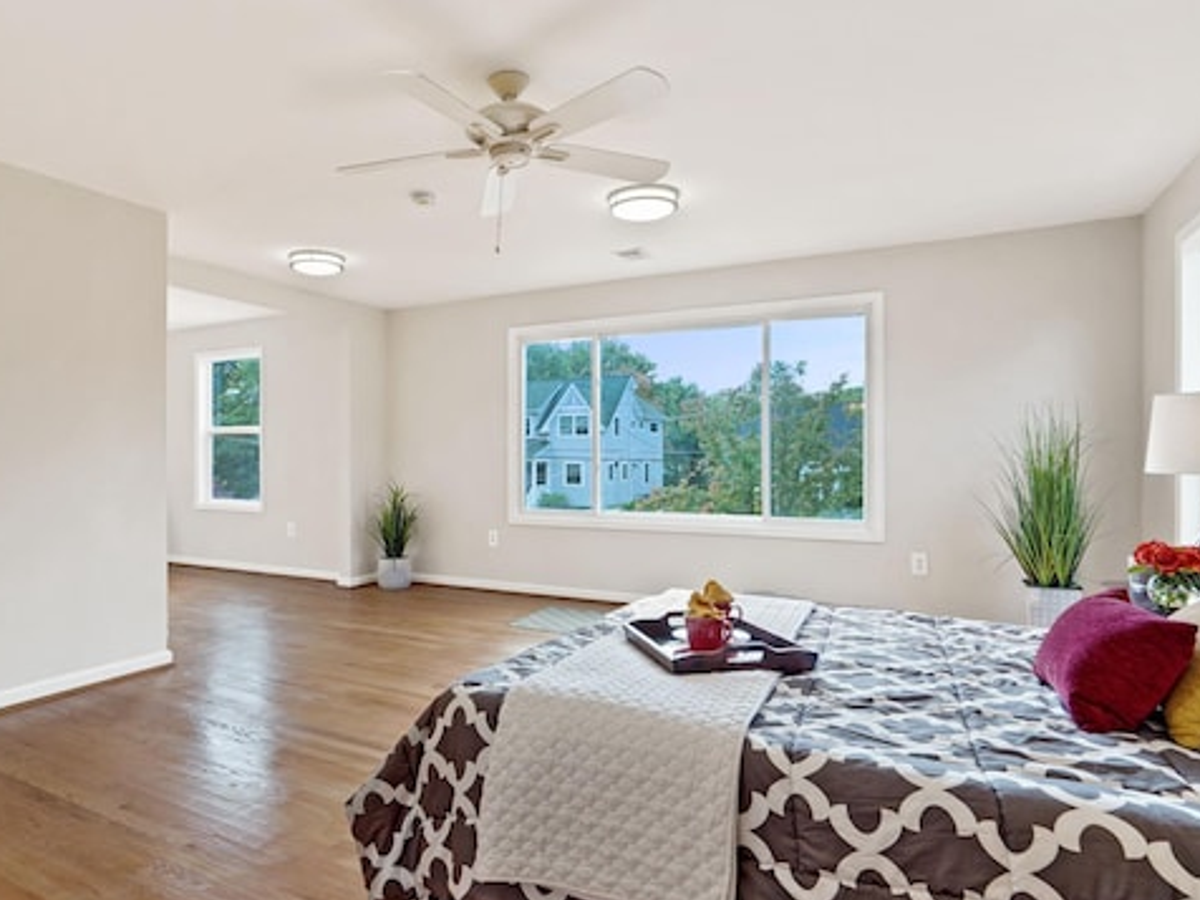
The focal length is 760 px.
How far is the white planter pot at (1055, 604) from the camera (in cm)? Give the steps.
Endpoints: (1026, 595), (1083, 595)
Real span ≈ 28.9 cm
Span in the image = 1083 − 1026 = 57 px
Distance = focal length × real span ÷ span in the image = 760 × 28.9 ÷ 57 = 385.3 cm
